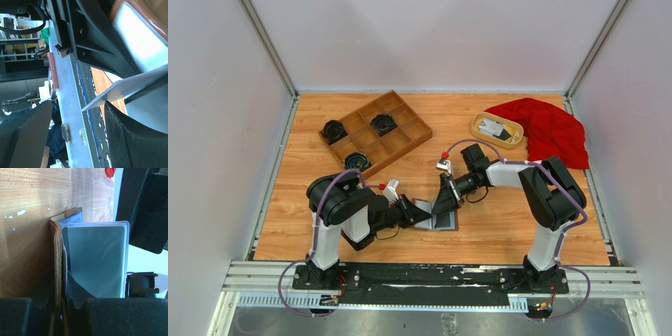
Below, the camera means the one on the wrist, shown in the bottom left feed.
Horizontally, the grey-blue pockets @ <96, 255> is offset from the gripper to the right.
